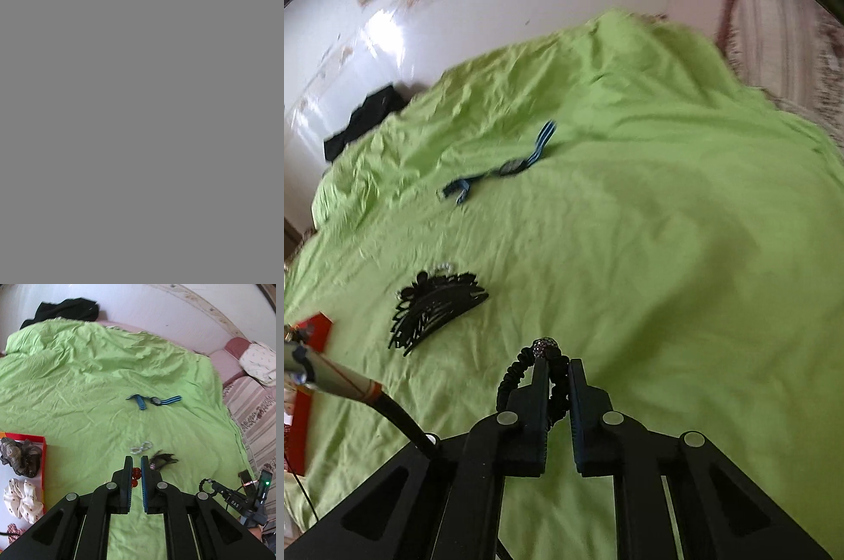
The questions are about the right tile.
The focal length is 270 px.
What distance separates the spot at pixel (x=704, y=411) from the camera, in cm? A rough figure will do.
12
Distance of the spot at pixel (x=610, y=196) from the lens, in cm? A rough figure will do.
26
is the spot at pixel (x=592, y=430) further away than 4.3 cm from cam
yes
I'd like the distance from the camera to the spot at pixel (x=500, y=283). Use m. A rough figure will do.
0.24
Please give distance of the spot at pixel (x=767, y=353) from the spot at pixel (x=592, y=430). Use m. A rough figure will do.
0.13
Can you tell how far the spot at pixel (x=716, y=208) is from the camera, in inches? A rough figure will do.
8
